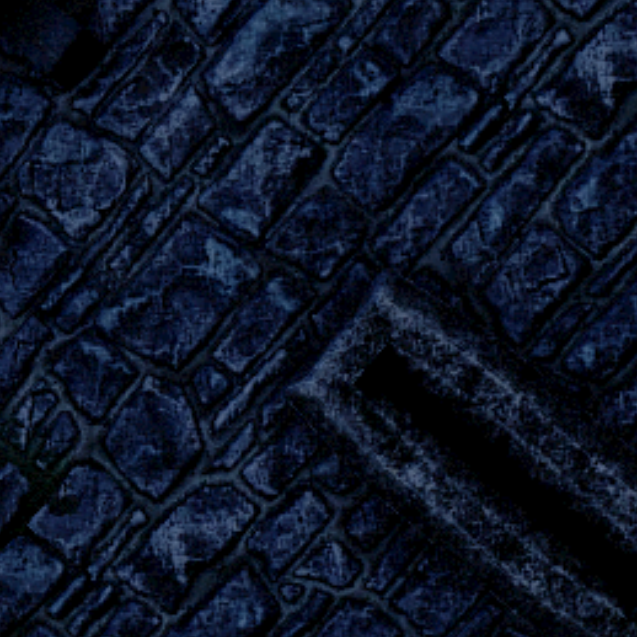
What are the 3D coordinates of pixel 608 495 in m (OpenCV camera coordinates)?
(1.48, 0.90, 3.78)

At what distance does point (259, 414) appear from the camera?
4.42 m

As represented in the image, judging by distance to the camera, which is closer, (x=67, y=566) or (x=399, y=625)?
(x=399, y=625)

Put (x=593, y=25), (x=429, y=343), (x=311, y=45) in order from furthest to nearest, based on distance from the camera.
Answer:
(x=311, y=45) → (x=593, y=25) → (x=429, y=343)

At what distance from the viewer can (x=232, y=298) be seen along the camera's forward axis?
4529mm

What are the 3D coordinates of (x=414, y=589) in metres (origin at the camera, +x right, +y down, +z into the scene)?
(0.53, 1.50, 4.14)

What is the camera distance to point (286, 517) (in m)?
4.33

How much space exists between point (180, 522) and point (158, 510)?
14 centimetres

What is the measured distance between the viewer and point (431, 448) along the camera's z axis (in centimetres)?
402

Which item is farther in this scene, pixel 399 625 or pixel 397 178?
pixel 397 178

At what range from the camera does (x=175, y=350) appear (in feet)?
15.0

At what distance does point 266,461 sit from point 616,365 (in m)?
1.98

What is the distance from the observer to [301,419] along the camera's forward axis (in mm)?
4375

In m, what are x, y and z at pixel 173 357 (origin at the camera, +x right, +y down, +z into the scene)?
(-0.79, 0.25, 4.56)

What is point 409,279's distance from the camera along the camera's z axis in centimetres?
435

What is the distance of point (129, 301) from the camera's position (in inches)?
183

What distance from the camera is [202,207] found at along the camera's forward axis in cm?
462

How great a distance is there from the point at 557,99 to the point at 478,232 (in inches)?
32.2

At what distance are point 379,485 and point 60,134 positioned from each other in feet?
8.82

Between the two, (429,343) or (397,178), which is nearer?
(429,343)

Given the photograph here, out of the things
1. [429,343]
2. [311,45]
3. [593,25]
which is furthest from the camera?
[311,45]

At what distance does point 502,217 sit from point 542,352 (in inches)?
30.0

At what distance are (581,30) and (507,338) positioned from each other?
5.51 feet
